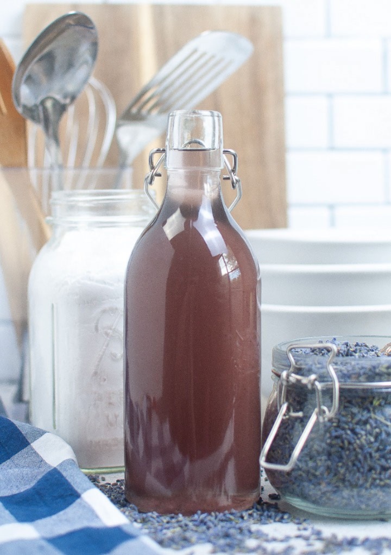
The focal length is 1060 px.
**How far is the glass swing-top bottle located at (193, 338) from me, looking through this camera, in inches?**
About 23.3 inches.

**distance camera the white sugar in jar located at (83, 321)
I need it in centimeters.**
Close to 66.7 centimeters.

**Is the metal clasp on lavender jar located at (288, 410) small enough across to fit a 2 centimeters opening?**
no

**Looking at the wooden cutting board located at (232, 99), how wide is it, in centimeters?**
I'd say 26.1 centimeters.

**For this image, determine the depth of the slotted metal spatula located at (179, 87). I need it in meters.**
About 0.796 meters.

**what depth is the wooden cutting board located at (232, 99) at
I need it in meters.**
It's about 0.928 meters away.

